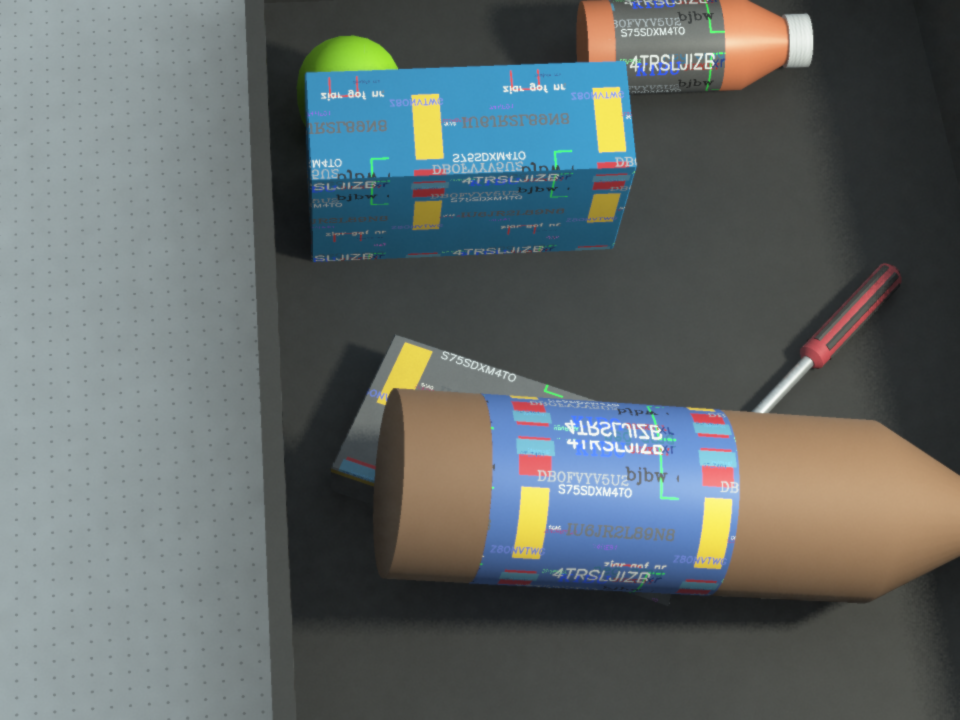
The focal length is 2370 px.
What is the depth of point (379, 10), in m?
1.38
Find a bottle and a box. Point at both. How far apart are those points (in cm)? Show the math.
Bottle: pixel (691, 42), depth ~ 130.8 cm
Box: pixel (467, 160), depth ~ 118.3 cm
Offset across the image ~ 14.5 cm
Depth offset = 130.8 - 118.3 = 12.5 cm
Total distance = sqrt(offset across the image**2 + depth offset**2) = sqrt(14.5**2 + 12.5**2) = 19.1 cm
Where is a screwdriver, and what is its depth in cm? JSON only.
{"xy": [838, 329], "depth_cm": 124.3}
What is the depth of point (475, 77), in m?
1.20
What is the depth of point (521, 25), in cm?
137.3
